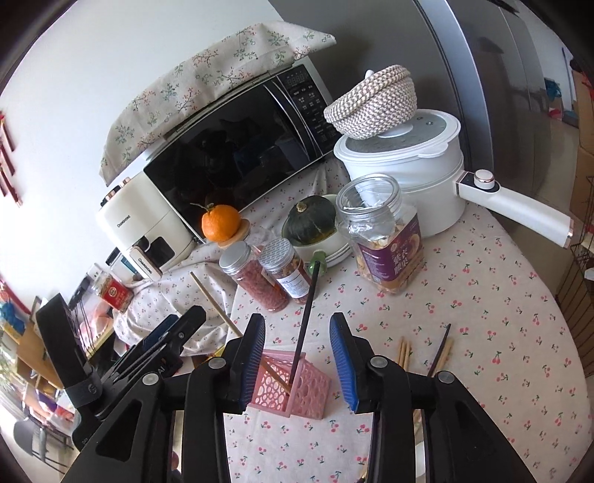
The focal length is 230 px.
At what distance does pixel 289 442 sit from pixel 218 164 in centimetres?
54.8

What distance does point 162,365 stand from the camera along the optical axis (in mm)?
122

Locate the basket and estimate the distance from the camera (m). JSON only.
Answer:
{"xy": [297, 386], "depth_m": 0.216}

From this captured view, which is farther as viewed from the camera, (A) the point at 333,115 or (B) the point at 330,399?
(A) the point at 333,115

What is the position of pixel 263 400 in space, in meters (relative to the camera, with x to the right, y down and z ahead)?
(-0.047, 0.183, 0.259)

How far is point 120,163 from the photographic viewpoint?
33.1cm

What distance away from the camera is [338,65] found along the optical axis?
520 mm

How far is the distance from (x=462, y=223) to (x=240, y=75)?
53.1 centimetres

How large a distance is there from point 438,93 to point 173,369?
615 millimetres

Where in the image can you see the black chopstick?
[306,316]

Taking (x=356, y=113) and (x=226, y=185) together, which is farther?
(x=226, y=185)

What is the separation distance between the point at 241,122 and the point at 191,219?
254mm

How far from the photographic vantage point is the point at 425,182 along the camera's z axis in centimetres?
28.3

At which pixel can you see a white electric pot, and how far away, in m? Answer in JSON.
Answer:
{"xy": [408, 167], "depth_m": 0.269}

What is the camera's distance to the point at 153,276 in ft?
1.75

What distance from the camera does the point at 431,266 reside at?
1.093ft

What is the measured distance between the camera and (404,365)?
25.7 centimetres

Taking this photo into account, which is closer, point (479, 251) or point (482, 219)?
point (479, 251)

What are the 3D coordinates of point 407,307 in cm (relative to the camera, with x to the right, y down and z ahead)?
(16.5, 6.9, 31.4)

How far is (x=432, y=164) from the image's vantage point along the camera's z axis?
257mm
